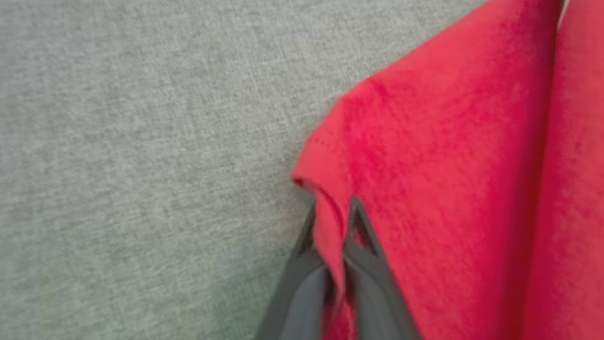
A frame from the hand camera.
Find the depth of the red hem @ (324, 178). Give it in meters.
roughly 0.083 meters
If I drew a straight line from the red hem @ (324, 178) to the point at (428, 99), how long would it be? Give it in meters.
roughly 0.052 meters
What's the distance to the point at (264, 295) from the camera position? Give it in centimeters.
roughly 8.8 centimeters
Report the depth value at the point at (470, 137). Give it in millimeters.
roughly 109 millimeters
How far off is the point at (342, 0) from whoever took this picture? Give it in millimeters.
roughly 123 millimeters
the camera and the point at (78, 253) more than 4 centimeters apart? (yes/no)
yes
